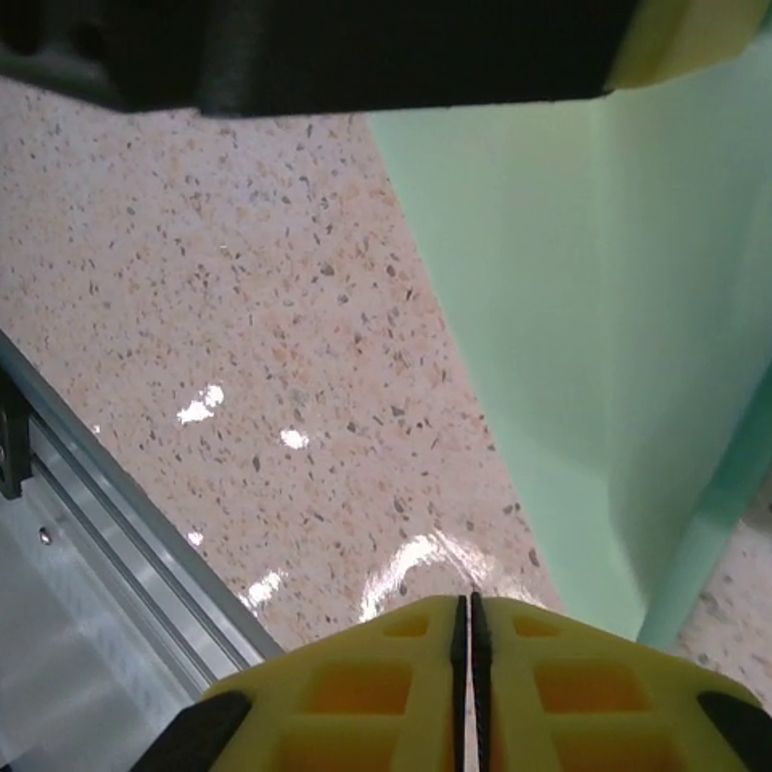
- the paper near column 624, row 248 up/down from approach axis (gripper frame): up 4.7 centimetres
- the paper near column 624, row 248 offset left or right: right 2.6 centimetres
